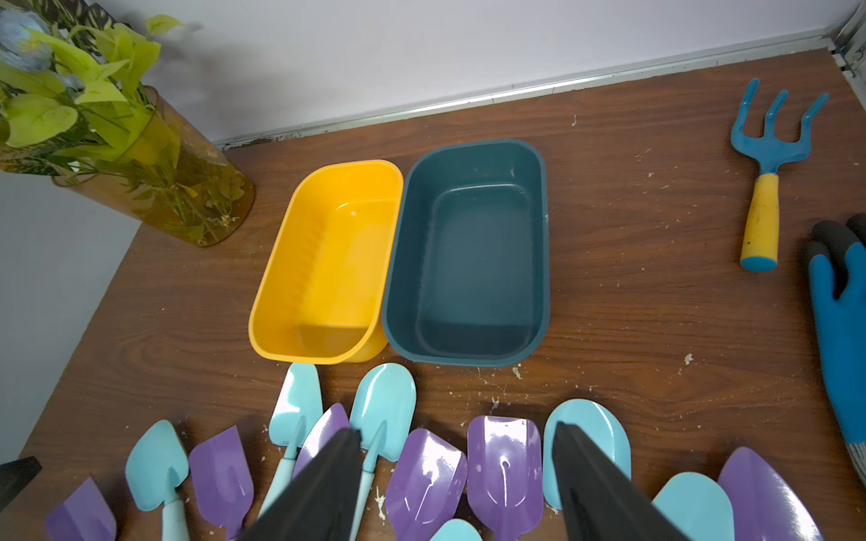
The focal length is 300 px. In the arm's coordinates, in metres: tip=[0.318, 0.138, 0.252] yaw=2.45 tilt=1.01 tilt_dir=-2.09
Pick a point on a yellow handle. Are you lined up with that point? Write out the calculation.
Yellow handle: pixel (759, 256)
Going straight down, the gripper lands at: (512, 455)
Error right in the picture ~ 0.246 m
Error up in the picture ~ 0.154 m
Picture right, in the arm's axes = (cos(yaw), sin(yaw)) = (cos(2.45), sin(2.45)) = (-0.770, 0.638)
Picture up, in the arm's axes = (-sin(yaw), cos(yaw)) = (-0.638, -0.770)
Move = error right * picture right + error up * picture up = 0.246 * (-0.770, 0.638) + 0.154 * (-0.638, -0.770) = (-0.288, 0.038) m
Target = tip + move = (0.318, 0.138) + (-0.288, 0.038) = (0.030, 0.176) m
Distance to move = sqrt((-0.288)**2 + 0.038**2) = 0.290 m
Lined up (within 0.02 m)? 0.290 >= 0.02, so no
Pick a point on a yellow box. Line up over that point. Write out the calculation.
Yellow box: pixel (317, 307)
Going straight down, the gripper lands at: (512, 455)
Error right in the picture ~ -0.247 m
Error up in the picture ~ 0.165 m
Picture right, in the arm's axes = (cos(yaw), sin(yaw)) = (cos(2.45), sin(2.45)) = (-0.770, 0.638)
Picture up, in the arm's axes = (-sin(yaw), cos(yaw)) = (-0.638, -0.770)
Move = error right * picture right + error up * picture up = -0.247 * (-0.770, 0.638) + 0.165 * (-0.638, -0.770) = (0.085, -0.285) m
Target = tip + move = (0.318, 0.138) + (0.085, -0.285) = (0.403, -0.147) m
Distance to move = sqrt(0.085**2 + (-0.285)**2) = 0.297 m
Lined up already (within 0.02 m)? 0.297 >= 0.02, so no
